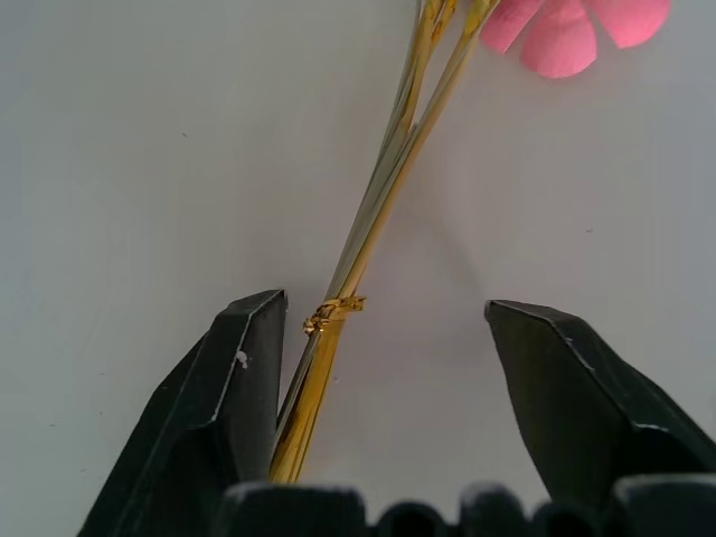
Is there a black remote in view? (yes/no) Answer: No.
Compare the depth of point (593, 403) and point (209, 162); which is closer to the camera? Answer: point (593, 403)
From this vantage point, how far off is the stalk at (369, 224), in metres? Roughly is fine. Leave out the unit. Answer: 0.11
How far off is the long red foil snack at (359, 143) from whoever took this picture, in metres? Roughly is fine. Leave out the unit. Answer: No long red foil snack in this image.
